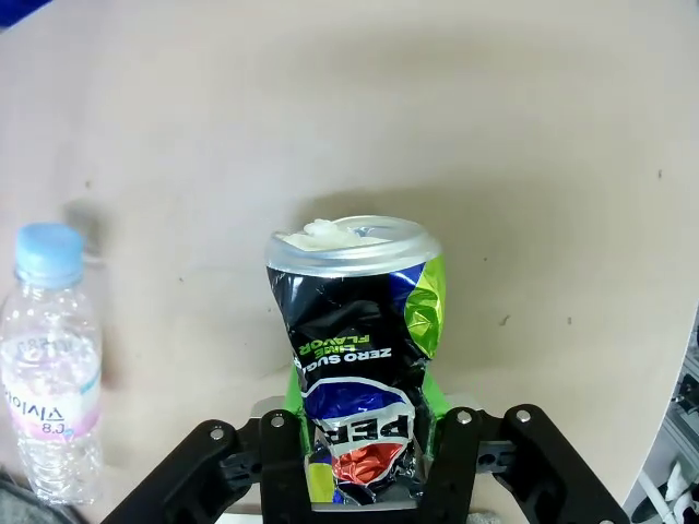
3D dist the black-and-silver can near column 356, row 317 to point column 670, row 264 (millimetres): 168
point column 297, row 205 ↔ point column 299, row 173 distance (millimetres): 13
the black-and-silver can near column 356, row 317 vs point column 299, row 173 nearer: black-and-silver can near column 356, row 317
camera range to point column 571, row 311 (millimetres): 165
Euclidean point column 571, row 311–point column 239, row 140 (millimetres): 164
